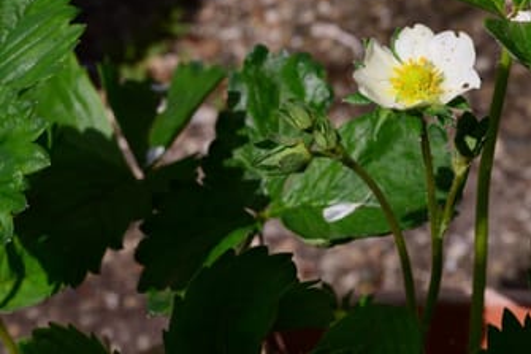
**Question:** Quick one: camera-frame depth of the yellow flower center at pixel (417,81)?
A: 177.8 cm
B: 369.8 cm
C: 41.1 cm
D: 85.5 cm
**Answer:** C: 41.1 cm

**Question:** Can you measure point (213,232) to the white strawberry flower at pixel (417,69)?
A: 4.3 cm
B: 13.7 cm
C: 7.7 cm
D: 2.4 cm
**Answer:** C: 7.7 cm

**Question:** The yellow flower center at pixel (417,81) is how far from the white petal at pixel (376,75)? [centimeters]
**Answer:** 1.0 cm

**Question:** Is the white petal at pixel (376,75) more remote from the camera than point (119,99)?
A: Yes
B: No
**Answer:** B: No

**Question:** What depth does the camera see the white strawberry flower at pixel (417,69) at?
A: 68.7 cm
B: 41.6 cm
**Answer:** B: 41.6 cm

